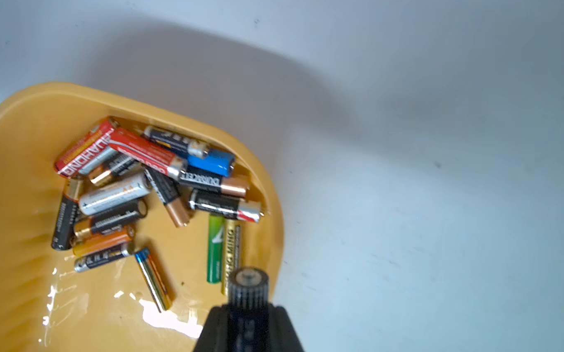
| the spot at (x=562, y=110) depth estimate | 20 centimetres |
| camera range to the dark blue battery at (x=248, y=283) | 9 centimetres |
| the spot at (x=80, y=94) depth (from camera) | 12 centimetres |
| distance the spot at (x=209, y=284) to the dark blue battery at (x=248, y=283) | 12 centimetres |
